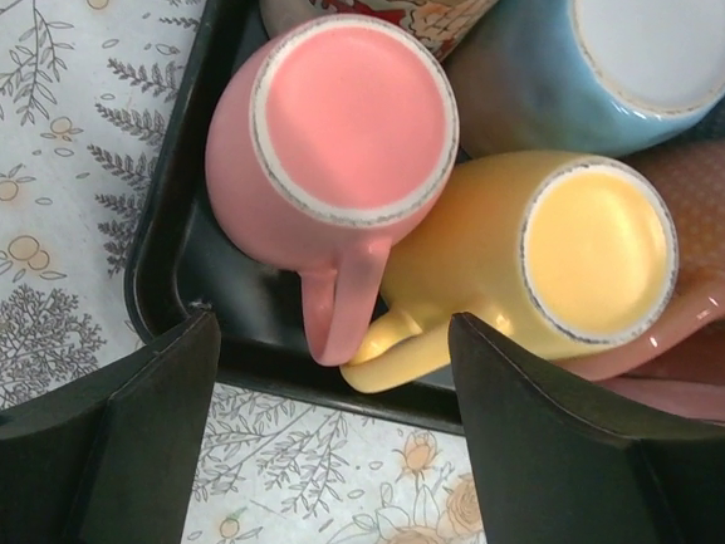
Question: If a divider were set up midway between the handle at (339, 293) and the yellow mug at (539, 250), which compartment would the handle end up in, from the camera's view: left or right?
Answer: left

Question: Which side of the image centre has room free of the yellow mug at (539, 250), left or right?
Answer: left

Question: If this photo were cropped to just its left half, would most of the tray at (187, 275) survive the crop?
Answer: yes

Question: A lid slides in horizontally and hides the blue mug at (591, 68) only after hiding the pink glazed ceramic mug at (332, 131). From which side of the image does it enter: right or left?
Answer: left

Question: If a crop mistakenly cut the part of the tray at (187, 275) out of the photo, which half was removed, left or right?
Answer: left

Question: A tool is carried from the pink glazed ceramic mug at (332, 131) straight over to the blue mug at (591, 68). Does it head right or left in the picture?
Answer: right

